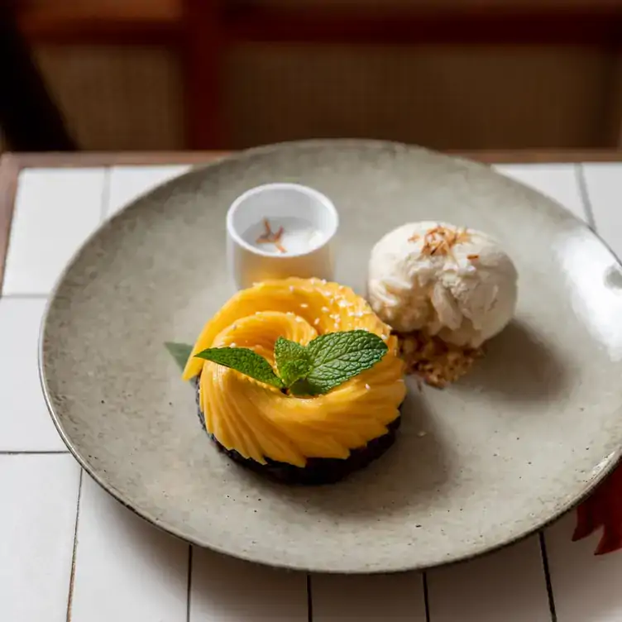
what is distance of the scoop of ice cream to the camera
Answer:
0.650 m
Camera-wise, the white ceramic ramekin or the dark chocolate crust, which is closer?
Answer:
the dark chocolate crust
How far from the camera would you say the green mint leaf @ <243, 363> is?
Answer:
0.595 m
